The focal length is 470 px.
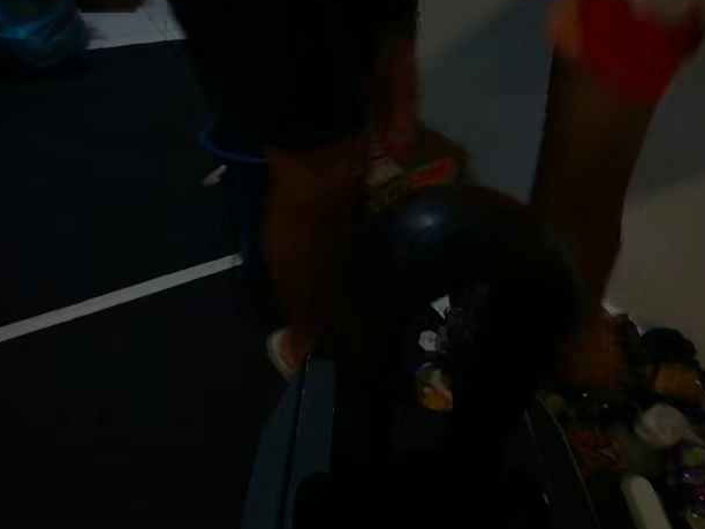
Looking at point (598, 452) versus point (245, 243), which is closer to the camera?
point (598, 452)

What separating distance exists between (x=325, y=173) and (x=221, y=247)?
54.7 centimetres

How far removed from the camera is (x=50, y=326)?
0.81m

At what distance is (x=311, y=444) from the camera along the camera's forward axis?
7.0cm

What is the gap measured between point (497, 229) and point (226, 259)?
93.7 cm

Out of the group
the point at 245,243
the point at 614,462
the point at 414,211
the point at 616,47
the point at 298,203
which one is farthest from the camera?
the point at 245,243

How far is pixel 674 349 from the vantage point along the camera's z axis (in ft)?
2.34

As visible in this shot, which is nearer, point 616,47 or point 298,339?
point 616,47

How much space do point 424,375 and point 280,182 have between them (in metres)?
0.43

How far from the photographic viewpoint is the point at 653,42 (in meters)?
0.34

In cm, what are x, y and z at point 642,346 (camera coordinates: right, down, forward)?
(46.4, 13.1, 73.9)

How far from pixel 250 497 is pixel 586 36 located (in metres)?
0.42

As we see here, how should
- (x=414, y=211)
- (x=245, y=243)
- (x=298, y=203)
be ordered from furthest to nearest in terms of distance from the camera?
(x=245, y=243) > (x=298, y=203) > (x=414, y=211)

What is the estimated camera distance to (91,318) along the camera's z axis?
32.94 inches

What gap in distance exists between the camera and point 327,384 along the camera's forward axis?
7.5cm

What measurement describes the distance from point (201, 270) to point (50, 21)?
980 millimetres

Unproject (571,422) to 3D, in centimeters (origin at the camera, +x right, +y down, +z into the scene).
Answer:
(34.6, 24.9, 73.0)

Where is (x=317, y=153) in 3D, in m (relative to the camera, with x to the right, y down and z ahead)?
(-0.037, -0.113, 0.473)

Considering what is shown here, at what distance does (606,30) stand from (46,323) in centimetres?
92.0

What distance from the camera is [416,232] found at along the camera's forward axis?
2.61 inches

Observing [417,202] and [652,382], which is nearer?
[417,202]

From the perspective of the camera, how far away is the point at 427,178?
96.6cm

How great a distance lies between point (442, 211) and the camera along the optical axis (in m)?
0.07
